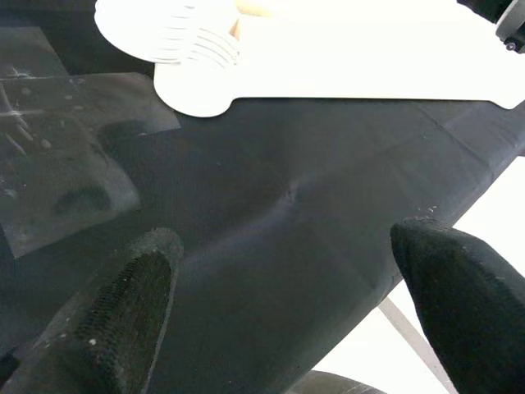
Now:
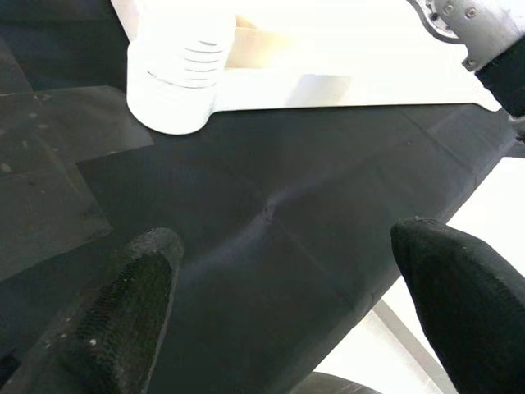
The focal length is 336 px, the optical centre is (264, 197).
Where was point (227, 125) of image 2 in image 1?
[249, 111]
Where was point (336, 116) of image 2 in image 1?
[354, 108]
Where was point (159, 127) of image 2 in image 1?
[184, 110]
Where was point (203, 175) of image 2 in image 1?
[228, 158]
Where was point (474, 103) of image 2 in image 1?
[489, 101]
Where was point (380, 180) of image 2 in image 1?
[397, 169]
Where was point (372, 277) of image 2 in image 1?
[391, 260]
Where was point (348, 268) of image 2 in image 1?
[368, 250]
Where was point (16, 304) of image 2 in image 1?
[58, 267]
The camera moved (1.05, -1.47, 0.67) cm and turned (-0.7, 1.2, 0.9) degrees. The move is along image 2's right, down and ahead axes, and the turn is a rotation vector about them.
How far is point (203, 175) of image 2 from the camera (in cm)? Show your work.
In image 1: (228, 158)
Lens distortion: small
Without the rotation = (228, 158) rotated by (0.7, -1.2, -0.9) degrees = (220, 154)
Disparity in y = 154 - 175 = -21 px
Pixels from centre = 154 - 197 = -43 px
Depth = (focal length × move down - pixels from centre × move ahead) / disparity = (336 × (-1.47) - (-43) × 0.67) / (-21) = (-493.92 - (-28.81)) / (-21) = -465.11 / (-21) = 22.1 cm
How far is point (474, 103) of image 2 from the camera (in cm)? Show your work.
In image 1: (489, 101)
Lens distortion: small
Without the rotation = (489, 101) rotated by (0.7, -1.2, -0.9) degrees = (478, 94)
Disparity in y = 94 - 103 = -9 px, too small to triangulate
Depth ≈ 47.3 cm
